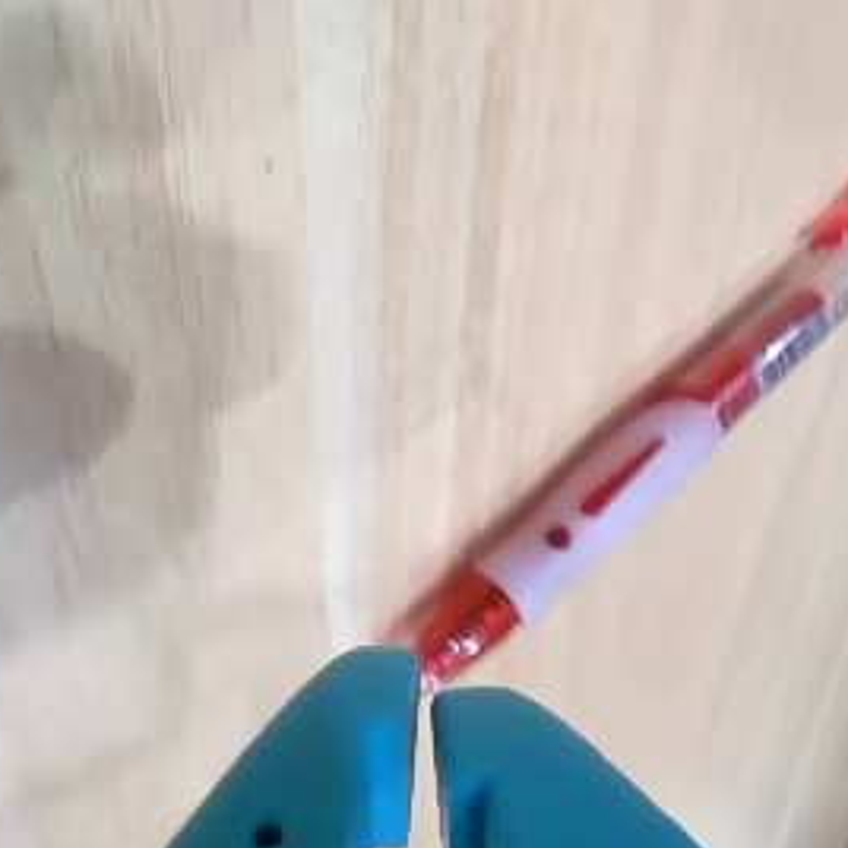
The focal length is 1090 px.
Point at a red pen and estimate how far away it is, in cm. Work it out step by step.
Position in the image: (723, 374)
Endpoints: (683, 357), (740, 416)
Apparent size = √((740 − 683)² + (416 − 357)²) = 82 px
Real size ≈ 1.9 cm
Distance from the camera = focal length × real size / apparent size = 1090 × 1.9 / 82 = 25.3 cm
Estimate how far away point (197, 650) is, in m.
0.184
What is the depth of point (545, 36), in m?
0.175
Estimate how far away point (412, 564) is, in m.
0.213
